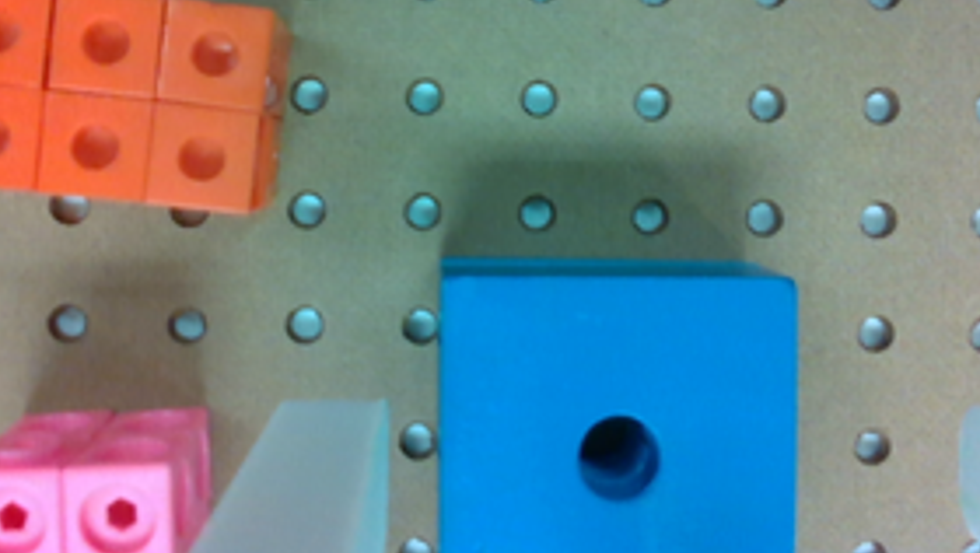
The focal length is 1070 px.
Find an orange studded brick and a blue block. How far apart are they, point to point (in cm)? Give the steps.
Orange studded brick: pixel (103, 85), depth: about 19.4 cm
Blue block: pixel (617, 414), depth: about 20.8 cm
Difference across the image: about 11.4 cm
Depth difference = 20.8 - 19.4 = 1.4 cm
Total distance = sqrt(difference across the image^2 + depth difference^2) = sqrt(11.4^2 + 1.4^2) = 11.5 cm
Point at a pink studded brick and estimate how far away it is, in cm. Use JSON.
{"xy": [78, 495], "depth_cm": 19.6}
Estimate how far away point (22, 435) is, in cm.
21.0
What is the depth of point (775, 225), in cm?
24.0
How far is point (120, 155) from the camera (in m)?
0.195
